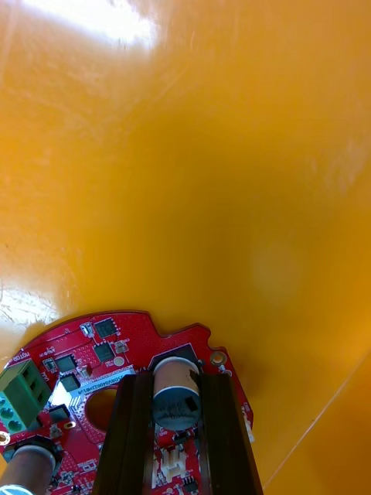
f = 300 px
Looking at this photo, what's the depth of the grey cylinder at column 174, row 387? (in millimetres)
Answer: ~90 millimetres.
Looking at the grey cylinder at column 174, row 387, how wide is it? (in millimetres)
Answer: ~14 millimetres.
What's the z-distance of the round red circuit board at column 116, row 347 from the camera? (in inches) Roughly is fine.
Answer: ~4 inches.
